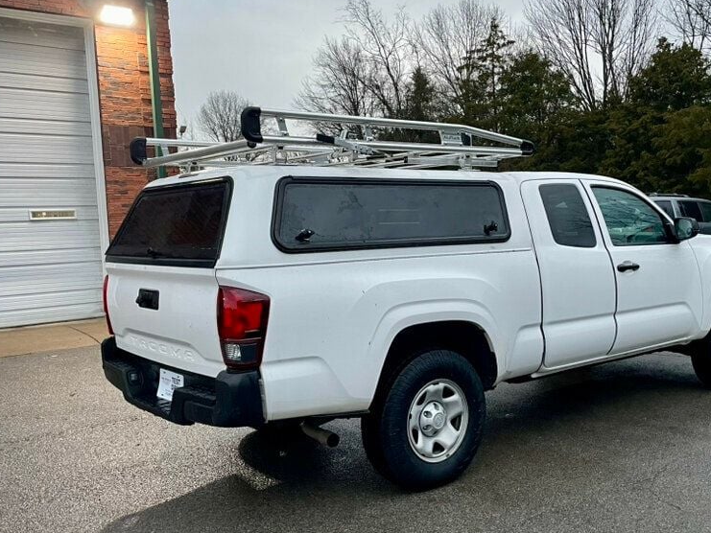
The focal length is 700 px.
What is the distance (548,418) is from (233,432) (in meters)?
2.37

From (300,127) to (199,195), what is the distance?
76.4ft

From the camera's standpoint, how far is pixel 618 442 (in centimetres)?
458

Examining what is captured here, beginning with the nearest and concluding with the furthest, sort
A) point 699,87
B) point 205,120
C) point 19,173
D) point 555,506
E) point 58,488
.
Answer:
point 555,506
point 58,488
point 19,173
point 699,87
point 205,120

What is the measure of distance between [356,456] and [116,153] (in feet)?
24.5

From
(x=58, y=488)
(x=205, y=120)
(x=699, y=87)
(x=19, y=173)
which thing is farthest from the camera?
(x=205, y=120)

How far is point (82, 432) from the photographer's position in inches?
212

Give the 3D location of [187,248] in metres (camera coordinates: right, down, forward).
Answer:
(-0.88, -0.09, 3.75)

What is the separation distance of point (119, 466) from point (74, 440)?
0.77 m

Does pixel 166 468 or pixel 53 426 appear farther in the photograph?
pixel 53 426

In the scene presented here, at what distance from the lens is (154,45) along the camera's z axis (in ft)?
35.2

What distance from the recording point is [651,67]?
2421 centimetres

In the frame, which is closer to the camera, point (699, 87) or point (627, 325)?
point (627, 325)

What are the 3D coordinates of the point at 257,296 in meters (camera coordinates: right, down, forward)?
(-0.46, 0.14, 3.33)

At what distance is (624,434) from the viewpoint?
4732 millimetres

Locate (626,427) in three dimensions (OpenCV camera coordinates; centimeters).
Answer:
(196, 116, 490)

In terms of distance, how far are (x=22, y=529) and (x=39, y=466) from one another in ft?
3.34

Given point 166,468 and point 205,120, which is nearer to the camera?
point 166,468

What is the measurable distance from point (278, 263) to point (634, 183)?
22.9 m

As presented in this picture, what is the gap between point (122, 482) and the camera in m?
4.33

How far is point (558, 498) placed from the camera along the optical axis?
12.2 feet

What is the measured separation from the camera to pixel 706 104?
2287cm

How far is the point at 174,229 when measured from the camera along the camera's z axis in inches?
157
